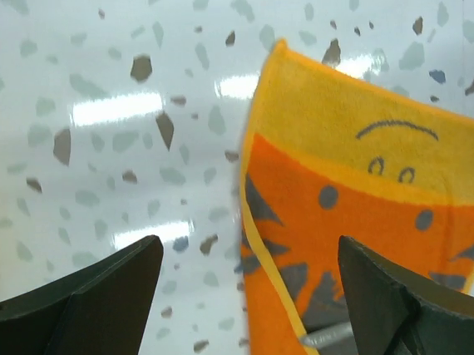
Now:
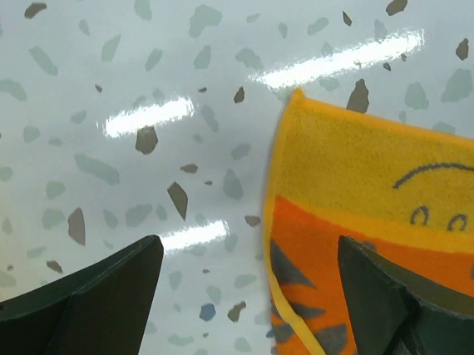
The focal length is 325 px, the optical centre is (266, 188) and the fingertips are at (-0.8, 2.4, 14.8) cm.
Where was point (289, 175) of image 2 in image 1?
[268, 115]
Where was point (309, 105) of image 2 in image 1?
[291, 55]
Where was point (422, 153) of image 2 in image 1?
[381, 110]
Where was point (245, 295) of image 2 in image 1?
[218, 228]
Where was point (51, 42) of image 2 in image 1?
out of view
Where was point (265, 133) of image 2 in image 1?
[250, 75]
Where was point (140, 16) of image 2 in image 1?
out of view
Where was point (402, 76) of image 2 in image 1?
[368, 41]
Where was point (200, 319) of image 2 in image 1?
[173, 250]
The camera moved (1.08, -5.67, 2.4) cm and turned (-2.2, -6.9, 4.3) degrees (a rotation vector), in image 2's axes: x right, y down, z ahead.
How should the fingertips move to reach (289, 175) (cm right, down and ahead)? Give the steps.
Same point in image 1: (268, 115)
Lens distortion: small
With the camera's turn undone = (268, 115) rotated by (2.2, 6.9, -4.3) degrees = (301, 100)
Parallax in y = 100 - 175 = -75 px
Pixels from centre = 100 - 188 = -88 px
Depth = (focal length × move down - pixels from centre × move ahead) / parallax = (325 × (-5.67) - (-88) × 2.4) / (-75) = (-1842.75 - (-211.2)) / (-75) = -1631.55 / (-75) = 21.8 cm
Right of the camera = (x - centre x) × depth / focal length = (289 - 266) × 21.8 / 325 = 1.5 cm
Down from the camera = (y - centre y) × depth / focal length = (175 - 188) × 21.8 / 325 = -0.9 cm
Offset = (right, down, depth) - fingertips = (1.5, -0.9, 21.8) - (-0.8, 2.4, 14.8) = (2.3, -3.3, 7.0) cm
Would the fingertips close on that exact spot? no
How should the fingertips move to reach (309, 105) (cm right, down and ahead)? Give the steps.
Same point in image 1: (291, 55)
Lens distortion: small
With the camera's turn undone = (291, 55) rotated by (2.2, 6.9, -4.3) degrees = (321, 35)
Parallax in y = 35 - 105 = -70 px
Pixels from centre = 35 - 188 = -153 px
Depth = (focal length × move down - pixels from centre × move ahead) / parallax = (325 × (-5.67) - (-153) × 2.4) / (-70) = (-1842.75 - (-367.2)) / (-70) = -1475.55 / (-70) = 21.1 cm
Right of the camera = (x - centre x) × depth / focal length = (309 - 266) × 21.1 / 325 = 2.8 cm
Down from the camera = (y - centre y) × depth / focal length = (105 - 188) × 21.1 / 325 = -5.4 cm
Offset = (right, down, depth) - fingertips = (2.8, -5.4, 21.1) - (-0.8, 2.4, 14.8) = (3.6, -7.8, 6.3) cm
Would the fingertips close on that exact spot? no
